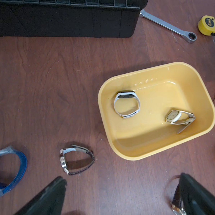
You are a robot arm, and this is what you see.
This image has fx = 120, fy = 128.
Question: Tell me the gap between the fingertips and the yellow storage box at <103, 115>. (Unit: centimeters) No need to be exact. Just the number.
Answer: 16

